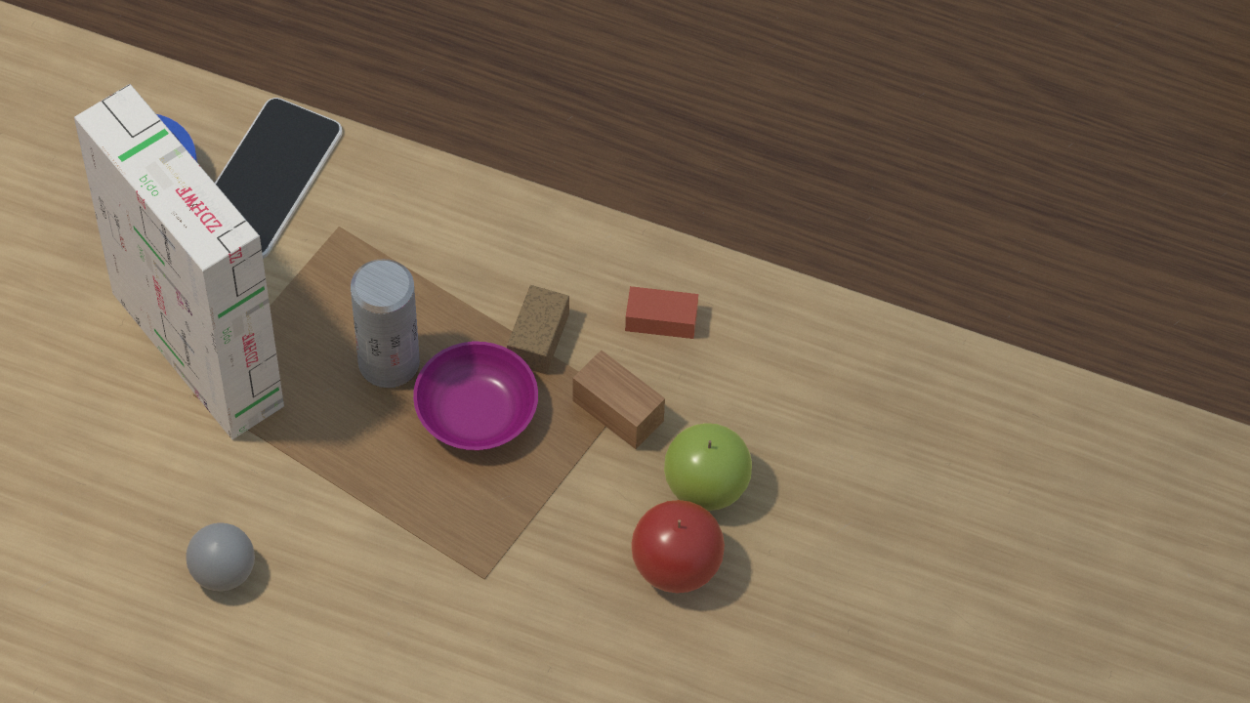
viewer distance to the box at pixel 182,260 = 2.74 m
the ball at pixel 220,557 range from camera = 2.83 m
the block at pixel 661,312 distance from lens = 2.99 m
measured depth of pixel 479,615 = 2.87 m
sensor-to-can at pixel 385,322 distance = 2.87 m
